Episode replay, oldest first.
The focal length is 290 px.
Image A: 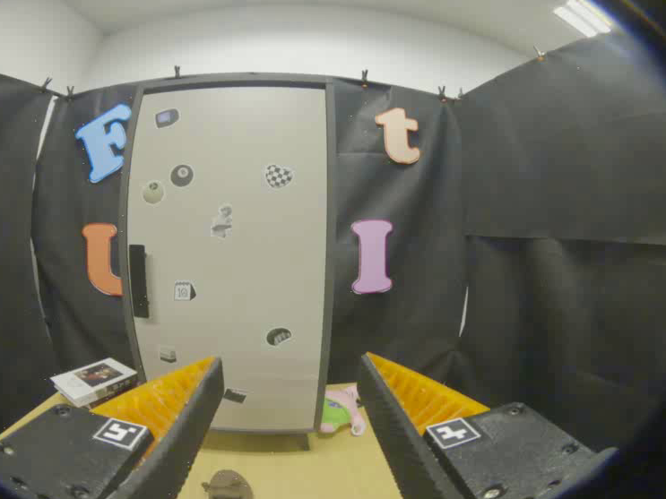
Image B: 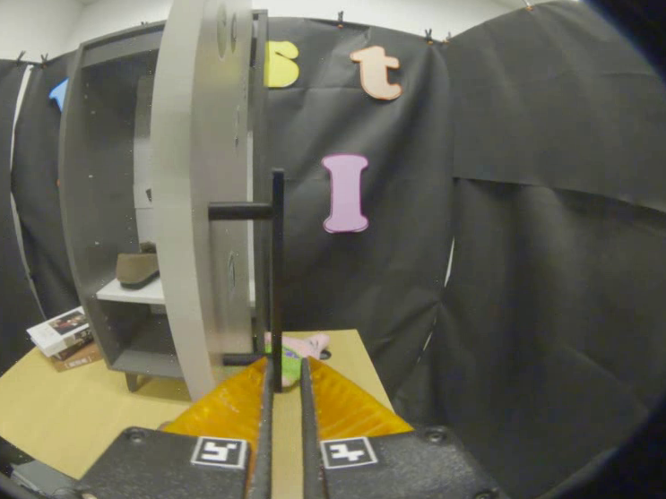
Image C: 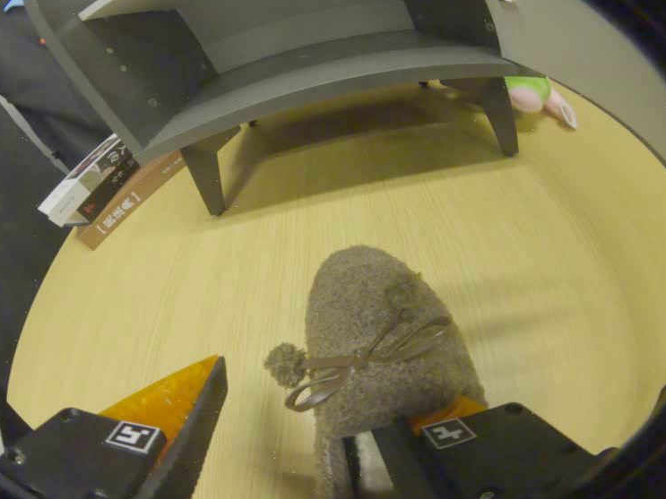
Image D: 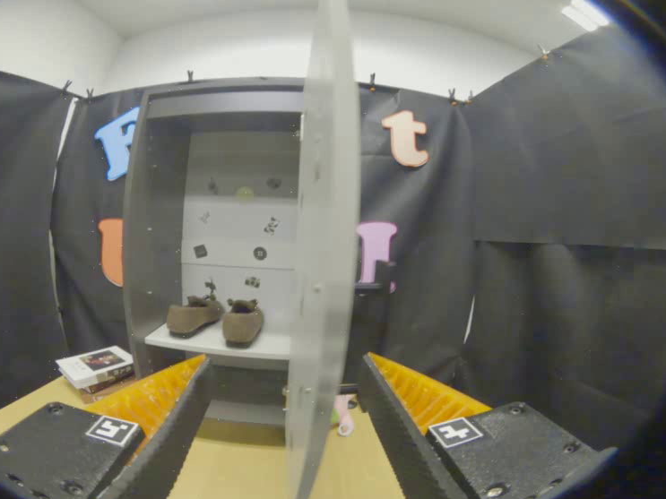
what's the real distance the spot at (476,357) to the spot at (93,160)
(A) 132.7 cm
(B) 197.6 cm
B
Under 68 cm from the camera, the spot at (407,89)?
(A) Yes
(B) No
B
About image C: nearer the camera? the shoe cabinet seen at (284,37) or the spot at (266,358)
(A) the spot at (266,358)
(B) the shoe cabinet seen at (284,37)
A
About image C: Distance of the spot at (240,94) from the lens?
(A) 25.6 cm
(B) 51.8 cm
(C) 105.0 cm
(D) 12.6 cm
A
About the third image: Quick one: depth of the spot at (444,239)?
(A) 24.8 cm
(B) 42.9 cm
A
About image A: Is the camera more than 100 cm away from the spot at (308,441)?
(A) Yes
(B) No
B
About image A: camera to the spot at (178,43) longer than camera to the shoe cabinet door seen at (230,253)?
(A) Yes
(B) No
A
